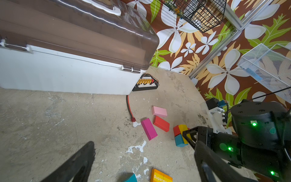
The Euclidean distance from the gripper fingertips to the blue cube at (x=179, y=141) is 304 millimetres.
